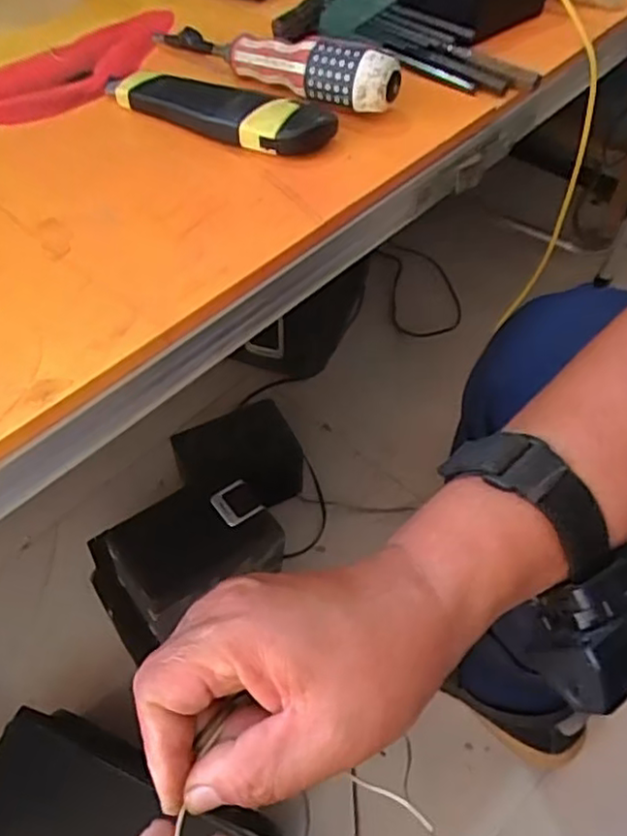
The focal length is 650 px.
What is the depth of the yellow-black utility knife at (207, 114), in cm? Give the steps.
Edge pixels: (106, 85), (334, 137)
Actual size parallel to the image plane ~ 13.9 cm
Apparent size = sqrt((334 - 106)**2 + (137 - 85)**2) = 234 px
Depth = focal length * actual size / apparent size = 650 * 13.9 / 234 = 38.6 cm
